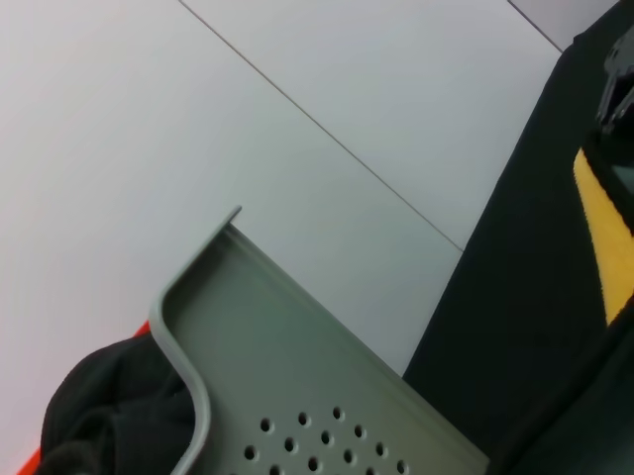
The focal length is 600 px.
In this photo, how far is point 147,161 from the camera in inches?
18.59

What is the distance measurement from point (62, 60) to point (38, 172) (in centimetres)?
9.4

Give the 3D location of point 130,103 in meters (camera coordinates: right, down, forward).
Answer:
(-0.143, -0.109, 0.481)

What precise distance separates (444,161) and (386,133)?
0.058 metres

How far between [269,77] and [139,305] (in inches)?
8.73

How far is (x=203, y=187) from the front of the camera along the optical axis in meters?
0.478

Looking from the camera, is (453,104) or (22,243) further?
(453,104)

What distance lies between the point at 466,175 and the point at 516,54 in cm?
15.0

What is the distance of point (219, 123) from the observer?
495 mm

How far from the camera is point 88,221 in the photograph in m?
0.453

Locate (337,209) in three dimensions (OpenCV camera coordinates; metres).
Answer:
(0.022, -0.026, 0.502)

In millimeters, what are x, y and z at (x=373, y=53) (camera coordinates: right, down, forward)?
(58, -171, 554)

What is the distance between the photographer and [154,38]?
0.500 m

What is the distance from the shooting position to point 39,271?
0.434m

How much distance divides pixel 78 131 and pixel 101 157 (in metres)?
0.027

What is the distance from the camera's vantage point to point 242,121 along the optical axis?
1.645ft

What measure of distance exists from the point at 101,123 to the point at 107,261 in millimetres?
110

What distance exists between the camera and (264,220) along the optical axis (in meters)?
0.481

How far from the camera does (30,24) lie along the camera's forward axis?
0.479 m
